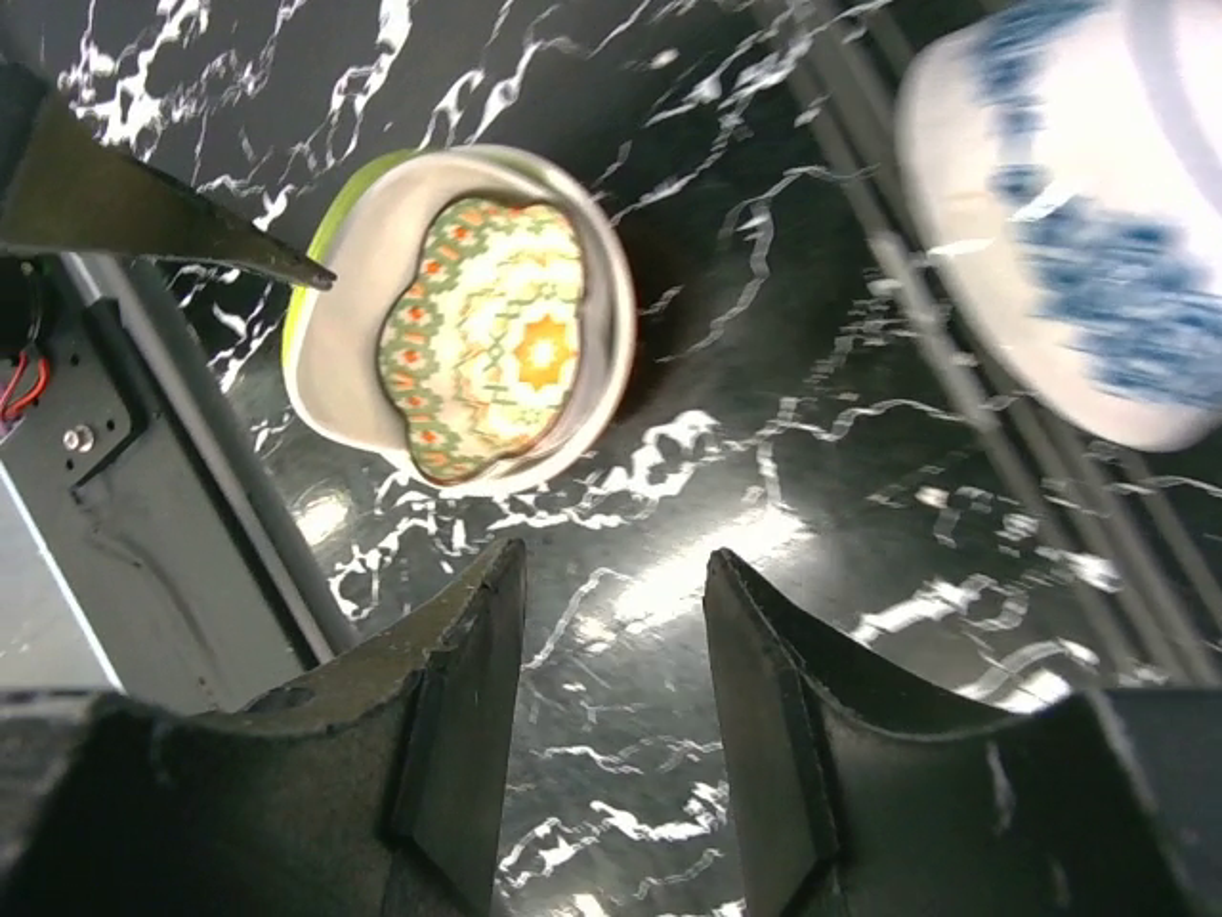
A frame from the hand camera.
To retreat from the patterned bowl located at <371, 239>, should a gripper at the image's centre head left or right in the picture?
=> right
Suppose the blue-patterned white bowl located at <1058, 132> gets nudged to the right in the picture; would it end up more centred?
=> no
